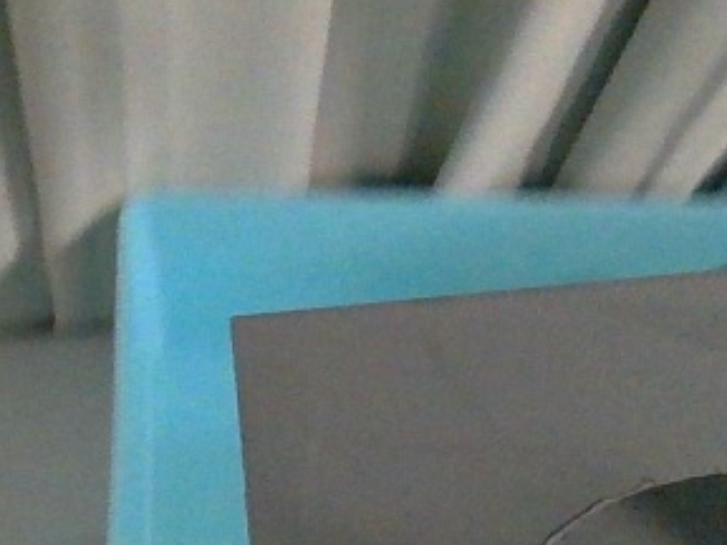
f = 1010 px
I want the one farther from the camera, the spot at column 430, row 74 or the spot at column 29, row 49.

spot at column 430, row 74

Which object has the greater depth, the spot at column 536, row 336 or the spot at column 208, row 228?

spot at column 208, row 228

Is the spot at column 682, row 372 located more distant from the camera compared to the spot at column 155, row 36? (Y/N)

N

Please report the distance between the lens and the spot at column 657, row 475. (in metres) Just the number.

0.098

